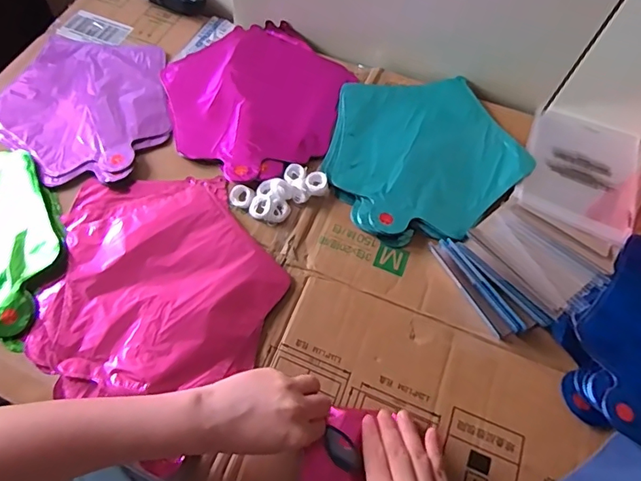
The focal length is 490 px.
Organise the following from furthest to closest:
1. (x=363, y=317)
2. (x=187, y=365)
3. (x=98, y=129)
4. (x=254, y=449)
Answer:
(x=98, y=129)
(x=363, y=317)
(x=187, y=365)
(x=254, y=449)

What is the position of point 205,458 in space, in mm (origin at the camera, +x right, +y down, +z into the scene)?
(-107, 201, 446)

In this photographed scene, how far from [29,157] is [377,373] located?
474mm

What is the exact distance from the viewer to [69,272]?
1.632ft

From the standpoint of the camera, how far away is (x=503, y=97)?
702 millimetres

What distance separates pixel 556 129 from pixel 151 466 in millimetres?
636

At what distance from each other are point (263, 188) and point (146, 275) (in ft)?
0.555

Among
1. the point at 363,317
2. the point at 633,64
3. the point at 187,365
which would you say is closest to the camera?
the point at 187,365

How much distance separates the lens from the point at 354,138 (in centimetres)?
62.1

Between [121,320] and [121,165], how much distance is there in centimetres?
19.6

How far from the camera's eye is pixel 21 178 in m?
0.530

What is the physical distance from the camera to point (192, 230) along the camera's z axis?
535 mm

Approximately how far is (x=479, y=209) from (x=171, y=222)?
1.160ft

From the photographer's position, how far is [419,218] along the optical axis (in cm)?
56.0

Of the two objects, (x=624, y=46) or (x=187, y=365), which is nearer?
(x=187, y=365)

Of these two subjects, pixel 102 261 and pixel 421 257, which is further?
pixel 421 257

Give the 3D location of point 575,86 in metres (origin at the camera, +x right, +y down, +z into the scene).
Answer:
(0.329, -0.202, 0.674)

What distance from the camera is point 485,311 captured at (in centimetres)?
52.0

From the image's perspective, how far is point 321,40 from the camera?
704mm

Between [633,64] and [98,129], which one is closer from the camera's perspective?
[98,129]

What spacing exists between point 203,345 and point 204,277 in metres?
0.073

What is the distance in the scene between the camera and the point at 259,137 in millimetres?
607

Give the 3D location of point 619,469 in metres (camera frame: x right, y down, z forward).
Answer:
(0.261, 0.202, 0.473)
